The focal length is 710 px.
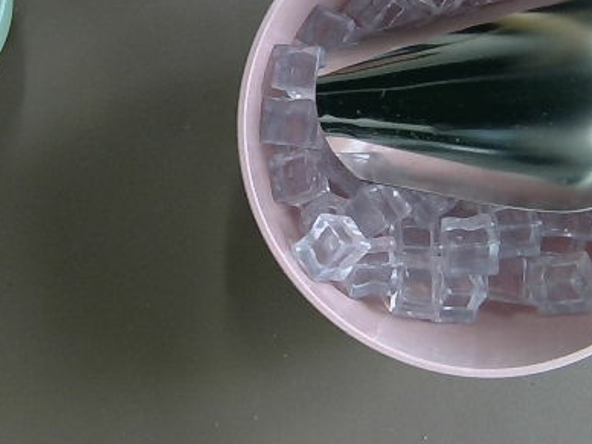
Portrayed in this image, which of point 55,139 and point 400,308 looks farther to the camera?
point 55,139

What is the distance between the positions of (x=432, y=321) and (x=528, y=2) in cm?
14.6

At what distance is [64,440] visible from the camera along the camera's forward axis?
361 mm

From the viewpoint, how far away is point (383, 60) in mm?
290

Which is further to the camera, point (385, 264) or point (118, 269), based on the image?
point (118, 269)

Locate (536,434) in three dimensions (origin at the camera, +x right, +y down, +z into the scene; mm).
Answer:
(125, 110, 374)

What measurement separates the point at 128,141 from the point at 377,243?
14.5 centimetres

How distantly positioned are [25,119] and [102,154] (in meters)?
0.045

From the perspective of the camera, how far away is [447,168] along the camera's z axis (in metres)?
0.289

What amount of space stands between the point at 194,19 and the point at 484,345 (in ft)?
0.724

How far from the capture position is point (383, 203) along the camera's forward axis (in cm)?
31.3

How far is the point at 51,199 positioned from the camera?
36.5cm

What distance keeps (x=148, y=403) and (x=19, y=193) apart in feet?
0.419

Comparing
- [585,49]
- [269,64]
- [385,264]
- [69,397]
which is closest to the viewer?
[585,49]

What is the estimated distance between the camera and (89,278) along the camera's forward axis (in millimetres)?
365

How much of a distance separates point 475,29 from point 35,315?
254 mm

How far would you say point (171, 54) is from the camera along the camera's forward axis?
371mm

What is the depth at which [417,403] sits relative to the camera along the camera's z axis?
0.372 meters

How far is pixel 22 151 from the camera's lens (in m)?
0.366

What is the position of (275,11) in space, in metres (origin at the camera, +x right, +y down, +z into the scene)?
(-0.008, -0.084, 0.279)

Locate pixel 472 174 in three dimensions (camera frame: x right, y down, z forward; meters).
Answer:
(0.072, -0.019, 0.288)

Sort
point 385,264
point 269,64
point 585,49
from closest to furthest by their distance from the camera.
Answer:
point 585,49
point 269,64
point 385,264

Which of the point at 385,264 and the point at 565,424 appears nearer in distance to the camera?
the point at 385,264
